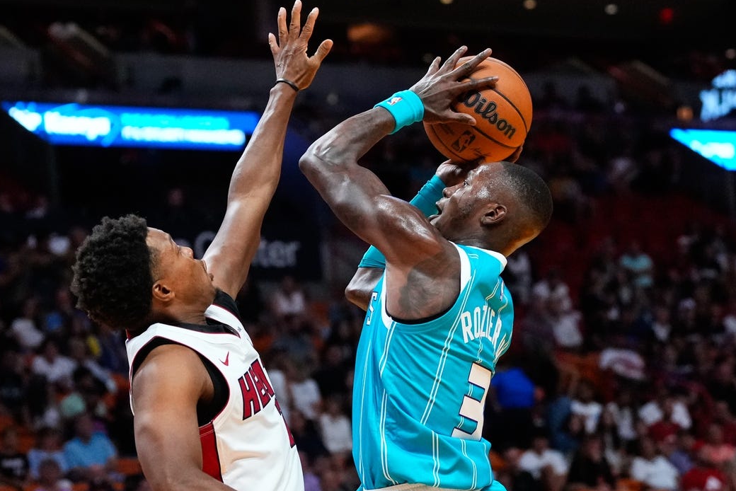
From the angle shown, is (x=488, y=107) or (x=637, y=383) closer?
(x=488, y=107)

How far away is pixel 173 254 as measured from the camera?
3188mm

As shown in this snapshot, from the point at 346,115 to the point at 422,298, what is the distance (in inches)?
531

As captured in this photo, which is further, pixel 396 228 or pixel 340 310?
pixel 340 310

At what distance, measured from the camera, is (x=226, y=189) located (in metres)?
17.8

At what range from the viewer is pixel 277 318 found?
1234cm

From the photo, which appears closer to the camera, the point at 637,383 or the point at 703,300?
the point at 637,383

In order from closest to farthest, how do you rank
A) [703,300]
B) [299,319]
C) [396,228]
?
[396,228] < [299,319] < [703,300]

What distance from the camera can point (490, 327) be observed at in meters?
3.54

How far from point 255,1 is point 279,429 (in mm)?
16132

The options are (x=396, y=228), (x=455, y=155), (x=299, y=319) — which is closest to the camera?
(x=396, y=228)

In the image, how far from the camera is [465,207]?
12.0 ft

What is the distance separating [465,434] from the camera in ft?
11.3

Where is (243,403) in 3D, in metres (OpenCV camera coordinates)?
(-0.36, 0.46, 3.09)

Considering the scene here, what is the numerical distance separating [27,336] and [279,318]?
2.90m

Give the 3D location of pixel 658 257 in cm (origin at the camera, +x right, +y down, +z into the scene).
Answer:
(454, 18, 1669)

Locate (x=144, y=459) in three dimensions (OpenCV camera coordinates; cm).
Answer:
(-58, 56, 278)

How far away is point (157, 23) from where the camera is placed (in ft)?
67.3

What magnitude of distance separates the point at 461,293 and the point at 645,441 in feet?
27.8

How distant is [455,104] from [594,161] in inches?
586

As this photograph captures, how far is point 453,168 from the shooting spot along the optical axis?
4.18 metres

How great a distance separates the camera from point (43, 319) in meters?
11.1

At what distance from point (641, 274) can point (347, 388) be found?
5.94 meters
